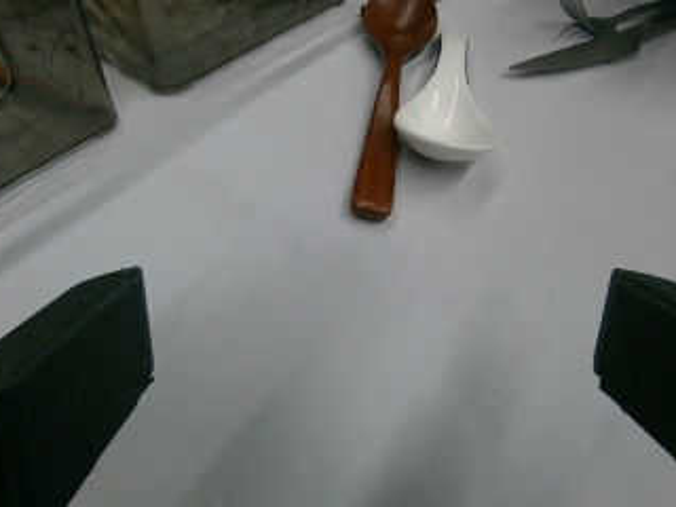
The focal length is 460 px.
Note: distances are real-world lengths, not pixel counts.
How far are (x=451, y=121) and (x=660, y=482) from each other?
147 mm

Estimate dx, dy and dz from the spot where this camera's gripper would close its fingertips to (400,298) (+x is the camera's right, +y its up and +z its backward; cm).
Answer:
(1.3, -0.8, -4.0)

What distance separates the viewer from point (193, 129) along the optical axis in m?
0.199

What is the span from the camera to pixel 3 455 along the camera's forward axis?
5.2 centimetres

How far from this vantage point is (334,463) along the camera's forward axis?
0.120 metres

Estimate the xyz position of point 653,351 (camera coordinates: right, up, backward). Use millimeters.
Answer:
(51, -16, -74)

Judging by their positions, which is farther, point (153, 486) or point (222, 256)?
point (222, 256)

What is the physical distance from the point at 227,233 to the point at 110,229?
0.135 feet

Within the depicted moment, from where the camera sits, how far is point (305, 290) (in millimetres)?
153

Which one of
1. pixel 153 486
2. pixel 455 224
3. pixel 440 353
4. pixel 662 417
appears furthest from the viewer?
pixel 455 224

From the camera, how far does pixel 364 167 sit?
0.599 ft

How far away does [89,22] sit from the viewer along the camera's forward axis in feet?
0.689

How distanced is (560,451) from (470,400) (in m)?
0.027

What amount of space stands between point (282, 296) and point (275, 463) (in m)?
0.051

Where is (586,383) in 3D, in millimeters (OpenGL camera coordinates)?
(76, -40, -140)

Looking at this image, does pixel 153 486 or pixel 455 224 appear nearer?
pixel 153 486

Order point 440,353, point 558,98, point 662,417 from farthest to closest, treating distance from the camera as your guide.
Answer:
point 558,98 > point 440,353 > point 662,417

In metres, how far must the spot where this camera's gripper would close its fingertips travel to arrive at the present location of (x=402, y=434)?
0.045

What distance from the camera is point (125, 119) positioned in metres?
0.200

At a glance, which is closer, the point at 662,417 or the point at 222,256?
the point at 662,417

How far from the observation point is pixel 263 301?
0.149 m

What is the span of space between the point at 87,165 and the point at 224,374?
0.355 feet

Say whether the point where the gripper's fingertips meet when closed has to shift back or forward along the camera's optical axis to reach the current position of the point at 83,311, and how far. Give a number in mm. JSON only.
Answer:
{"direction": "back", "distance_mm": 45}

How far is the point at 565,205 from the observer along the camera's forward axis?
0.619 ft

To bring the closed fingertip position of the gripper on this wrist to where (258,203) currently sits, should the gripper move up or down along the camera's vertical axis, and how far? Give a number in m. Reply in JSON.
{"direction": "up", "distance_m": 0.027}

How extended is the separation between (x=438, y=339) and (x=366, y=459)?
0.044m

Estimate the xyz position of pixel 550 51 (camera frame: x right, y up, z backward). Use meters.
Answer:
(0.124, 0.118, -0.269)
